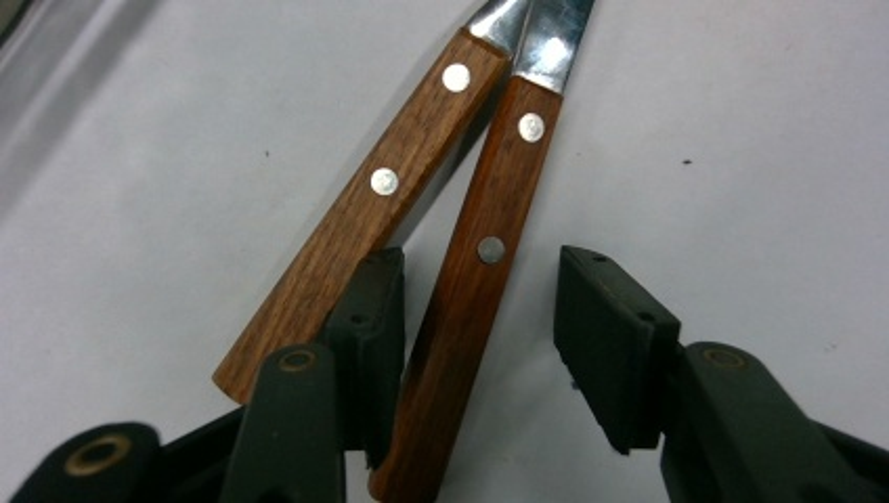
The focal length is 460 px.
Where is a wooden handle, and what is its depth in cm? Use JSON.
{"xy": [451, 340], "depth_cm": 9.8}
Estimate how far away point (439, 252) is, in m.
0.108
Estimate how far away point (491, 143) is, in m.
0.096
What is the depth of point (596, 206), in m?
0.107
